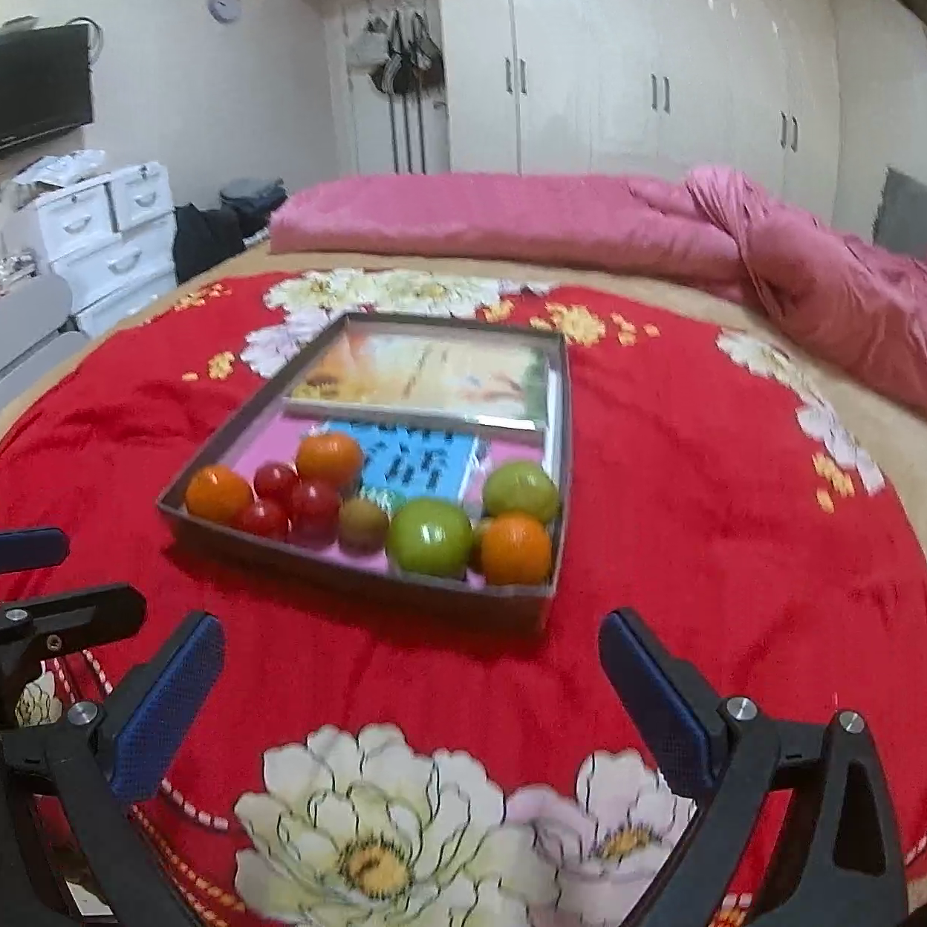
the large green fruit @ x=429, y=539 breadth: 4.0 cm
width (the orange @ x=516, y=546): 3.2 cm
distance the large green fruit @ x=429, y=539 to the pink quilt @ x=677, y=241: 73.2 cm
